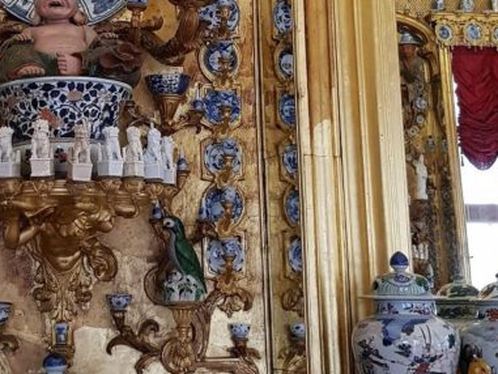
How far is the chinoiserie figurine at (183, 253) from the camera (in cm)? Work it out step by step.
Opposite edges: (171, 213), (170, 305)
Real size ≈ 20.9 cm
Apparent size = √((171 − 170)² + (305 − 213)²) = 92 px
Focal length ≈ 1050 px
Distance from the camera = focal length × real size / apparent size = 1050 × 20.9 / 92 = 238.5 cm
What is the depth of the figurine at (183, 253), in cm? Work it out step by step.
Opposite edges: (177, 216), (176, 305)
Real size ≈ 20.1 cm
Apparent size = √((177 − 176)² + (305 − 216)²) = 89 px
Distance from the camera = focal length × real size / apparent size = 1050 × 20.1 / 89 = 237.1 cm
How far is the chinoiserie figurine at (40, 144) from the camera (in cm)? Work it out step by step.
Opposite edges: (41, 117), (41, 179)
Real size ≈ 15.1 cm
Apparent size = 179 − 117 = 62 px
Distance from the camera = focal length × real size / apparent size = 1050 × 15.1 / 62 = 255.7 cm
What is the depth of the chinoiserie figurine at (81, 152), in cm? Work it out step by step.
Opposite edges: (84, 123), (80, 182)
Real size ≈ 13.5 cm
Apparent size = √((84 − 80)² + (182 − 123)²) = 59 px
Distance from the camera = focal length × real size / apparent size = 1050 × 13.5 / 59 = 240.3 cm
